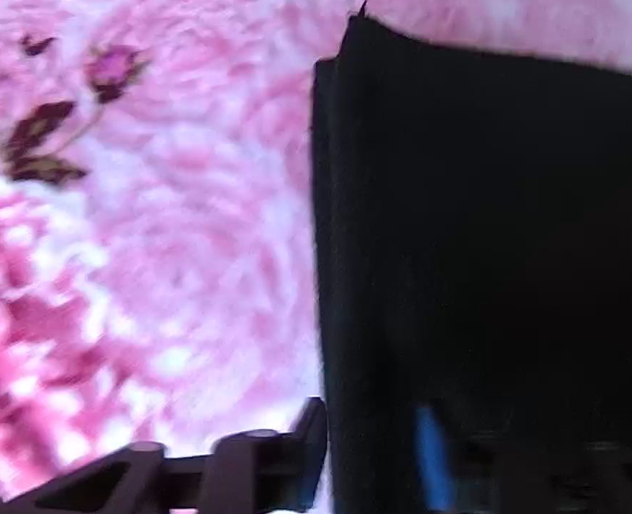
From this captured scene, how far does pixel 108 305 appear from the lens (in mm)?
241

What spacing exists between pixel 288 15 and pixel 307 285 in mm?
184

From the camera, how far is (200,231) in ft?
0.849

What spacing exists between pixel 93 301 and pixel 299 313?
0.098 m

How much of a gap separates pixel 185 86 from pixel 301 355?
6.59 inches

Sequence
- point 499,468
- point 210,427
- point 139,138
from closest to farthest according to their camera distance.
1. point 499,468
2. point 210,427
3. point 139,138

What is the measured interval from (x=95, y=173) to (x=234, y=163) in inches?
2.95

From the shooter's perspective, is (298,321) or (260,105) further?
(260,105)

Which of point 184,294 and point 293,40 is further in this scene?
point 293,40

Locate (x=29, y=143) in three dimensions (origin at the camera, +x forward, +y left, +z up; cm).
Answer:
(27.3, 16.3, 6.5)

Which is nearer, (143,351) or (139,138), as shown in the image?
(143,351)

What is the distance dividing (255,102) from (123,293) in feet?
0.413

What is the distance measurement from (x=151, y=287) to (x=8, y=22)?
24.1 centimetres

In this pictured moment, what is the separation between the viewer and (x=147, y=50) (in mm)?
306

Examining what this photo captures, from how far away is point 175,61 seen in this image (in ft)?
0.995

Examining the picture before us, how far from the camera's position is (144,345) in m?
0.235

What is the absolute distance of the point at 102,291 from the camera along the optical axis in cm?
24.3

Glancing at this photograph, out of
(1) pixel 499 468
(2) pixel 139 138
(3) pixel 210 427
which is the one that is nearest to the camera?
(1) pixel 499 468

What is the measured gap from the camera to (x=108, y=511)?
7.2 centimetres

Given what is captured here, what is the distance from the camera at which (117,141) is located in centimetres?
27.7

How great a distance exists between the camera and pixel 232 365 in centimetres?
23.4

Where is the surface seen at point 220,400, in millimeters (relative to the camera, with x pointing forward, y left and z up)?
(228, 42, -61)

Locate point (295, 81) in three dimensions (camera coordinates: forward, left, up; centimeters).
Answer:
(30.1, 1.3, 10.1)
